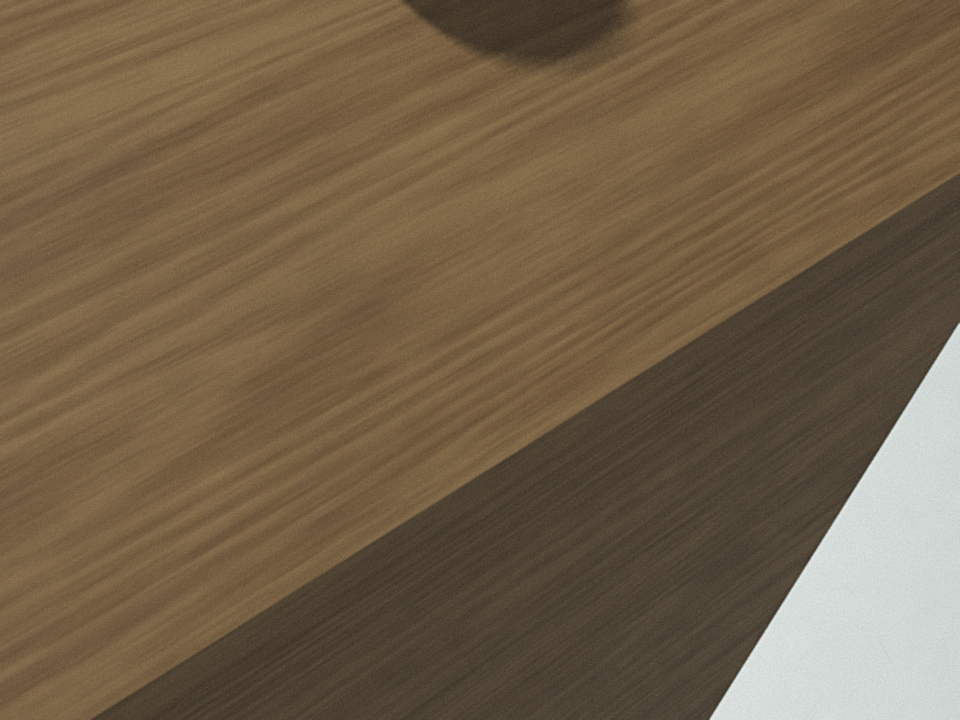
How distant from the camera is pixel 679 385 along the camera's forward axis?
1.594 ft

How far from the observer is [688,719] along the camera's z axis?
0.789 m

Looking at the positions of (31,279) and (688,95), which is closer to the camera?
(31,279)

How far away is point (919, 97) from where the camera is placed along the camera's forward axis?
0.546 metres

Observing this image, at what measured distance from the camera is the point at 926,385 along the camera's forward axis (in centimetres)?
261.7

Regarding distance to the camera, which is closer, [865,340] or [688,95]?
[688,95]

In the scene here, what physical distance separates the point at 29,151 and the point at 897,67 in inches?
8.95

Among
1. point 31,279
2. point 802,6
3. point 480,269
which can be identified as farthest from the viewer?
point 802,6

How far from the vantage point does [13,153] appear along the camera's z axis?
1.494 ft

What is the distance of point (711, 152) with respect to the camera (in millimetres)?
512

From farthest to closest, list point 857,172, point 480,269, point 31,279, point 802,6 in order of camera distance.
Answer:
point 802,6, point 857,172, point 480,269, point 31,279

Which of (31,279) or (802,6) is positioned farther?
(802,6)

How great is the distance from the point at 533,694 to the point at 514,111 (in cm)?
17.5

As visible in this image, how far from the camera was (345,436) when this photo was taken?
0.428 meters

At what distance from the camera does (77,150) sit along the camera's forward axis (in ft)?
1.511

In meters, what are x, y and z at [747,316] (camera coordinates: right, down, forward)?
(0.061, -0.010, 0.486)

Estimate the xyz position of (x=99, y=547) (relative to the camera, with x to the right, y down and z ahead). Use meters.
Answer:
(-0.071, 0.035, 0.396)

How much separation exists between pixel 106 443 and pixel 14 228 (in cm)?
5.8

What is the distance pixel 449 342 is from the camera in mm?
451

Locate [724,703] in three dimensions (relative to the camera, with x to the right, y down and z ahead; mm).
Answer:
(256, 360, 2235)

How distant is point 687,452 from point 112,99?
0.544 ft

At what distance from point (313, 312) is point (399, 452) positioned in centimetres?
3.9

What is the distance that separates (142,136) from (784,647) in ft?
6.273
